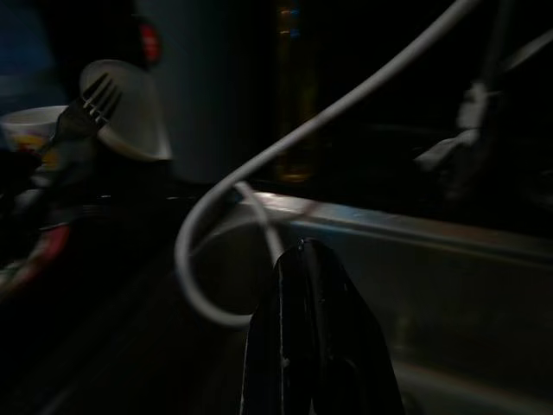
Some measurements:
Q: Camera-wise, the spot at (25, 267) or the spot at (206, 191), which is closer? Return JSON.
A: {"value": "spot at (25, 267)"}
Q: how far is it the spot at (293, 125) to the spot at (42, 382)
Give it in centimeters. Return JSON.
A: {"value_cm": 30.5}
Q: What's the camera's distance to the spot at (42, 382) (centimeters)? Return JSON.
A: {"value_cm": 21.7}
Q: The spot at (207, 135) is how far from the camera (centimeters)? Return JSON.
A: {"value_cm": 37.9}
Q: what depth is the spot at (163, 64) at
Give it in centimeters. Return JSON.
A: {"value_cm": 34.5}
